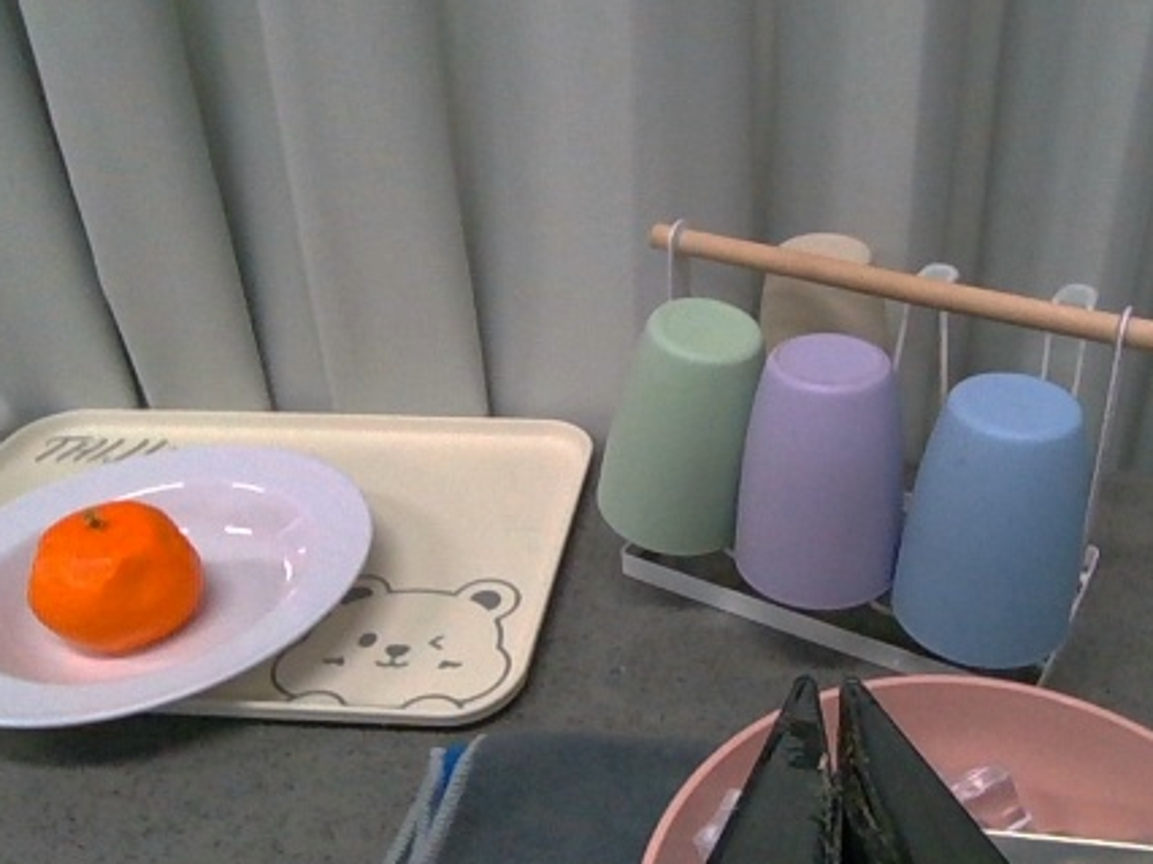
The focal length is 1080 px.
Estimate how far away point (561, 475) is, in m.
0.679
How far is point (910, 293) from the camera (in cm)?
49.6
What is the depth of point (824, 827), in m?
0.080
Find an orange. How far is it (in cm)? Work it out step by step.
Position in the image: (117, 572)
Opposite edges: (79, 510), (145, 644)
Apparent size = sqrt((145 - 79)^2 + (644 - 510)^2) = 149 px
Physical size ≈ 7.2 cm
Distance = focal length * physical size / apparent size = 1080 * 7.2 / 149 = 52.2 cm
